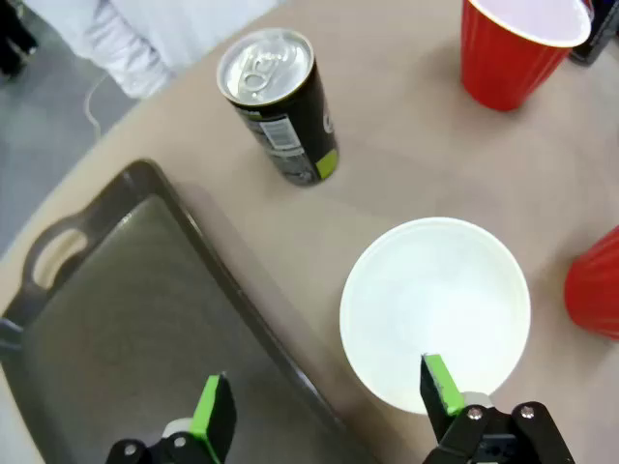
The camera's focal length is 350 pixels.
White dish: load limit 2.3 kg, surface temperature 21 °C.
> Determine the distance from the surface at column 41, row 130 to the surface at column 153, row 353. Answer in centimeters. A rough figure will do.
About 174 cm.
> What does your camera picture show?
It shows a table with a dark tray, a round white dish, a black drink can and red cups, with my black and green gripper fingers at the bottom edge.
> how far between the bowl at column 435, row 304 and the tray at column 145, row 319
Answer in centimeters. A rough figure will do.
About 22 cm.
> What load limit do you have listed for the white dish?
The load limit listed for the white dish is 2.3 kg.
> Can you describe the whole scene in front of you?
I'm looking down at a beige table with a dark grey tray on the left and a round white dish on the right. A black can stands near the top, and there are red cups toward the right side. Beyond the table edge I can see a grey floor and some white fabric, and my gripper's fingers reach in from the bottom.
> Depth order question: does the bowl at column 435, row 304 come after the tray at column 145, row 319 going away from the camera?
No.
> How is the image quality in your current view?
Bright but slightly blurry.
